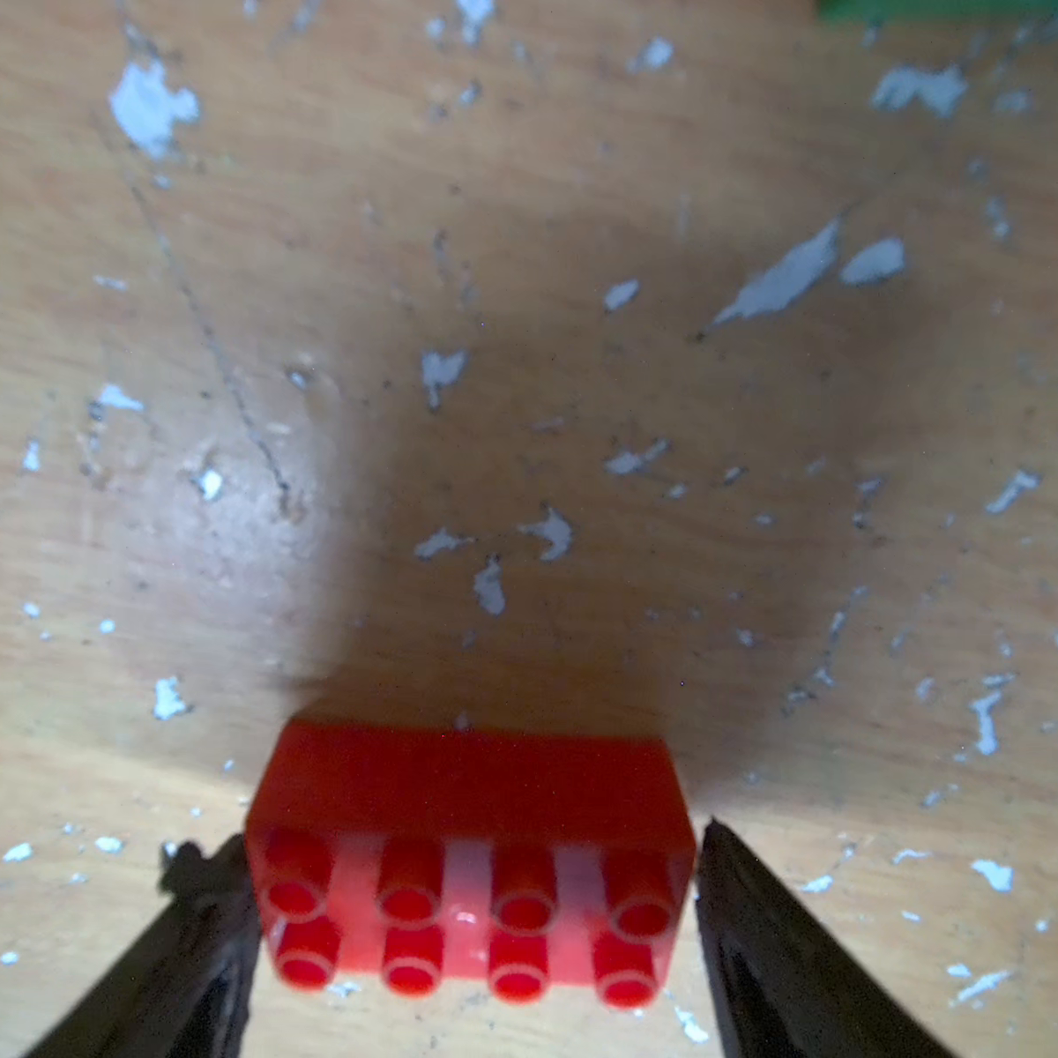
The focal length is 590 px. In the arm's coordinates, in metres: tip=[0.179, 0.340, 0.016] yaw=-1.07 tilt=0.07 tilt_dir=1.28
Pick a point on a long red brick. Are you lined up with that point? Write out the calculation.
Long red brick: at (469, 787)
Where the gripper would land: (467, 862)
Offset right in the picture: about 0.000 m
Offset up in the picture: about 0.015 m
Picture right, in the arm's axes = (cos(yaw), sin(yaw)) = (cos(-1.07), sin(-1.07)) = (0.480, -0.877)
Picture up, in the arm's axes = (-sin(yaw), cos(yaw)) = (0.877, 0.480)
Move = offset right * picture right + offset up * picture up = 0.000 * (0.480, -0.877) + 0.015 * (0.877, 0.480) = (0.013, 0.007) m
Target = tip + move = (0.179, 0.340) + (0.013, 0.007) = (0.192, 0.347) m
Distance to move = sqrt(0.013^2 + 0.007^2) = 0.015 m
Lined up (within 0.02 m)? 0.015 < 0.02, so yes
